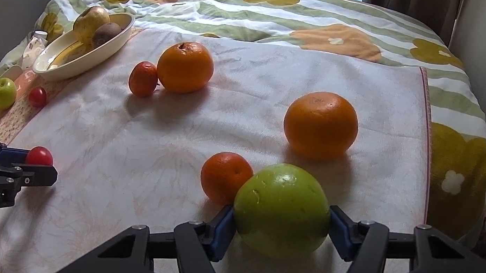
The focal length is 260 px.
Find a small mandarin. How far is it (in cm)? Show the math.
Location: (226, 176)
Edge pixels: (208, 197), (239, 154)
Size in the image = sqrt((239 - 208)^2 + (197 - 154)^2) = 53 px
True size ≈ 3.7 cm
Depth = focal length * true size / size in the image = 260 * 3.7 / 53 = 18.2 cm
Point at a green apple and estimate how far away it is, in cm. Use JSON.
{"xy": [282, 210], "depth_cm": 11.5}
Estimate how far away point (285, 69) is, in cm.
29.6
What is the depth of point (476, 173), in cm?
42.2
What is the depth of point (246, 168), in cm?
17.3
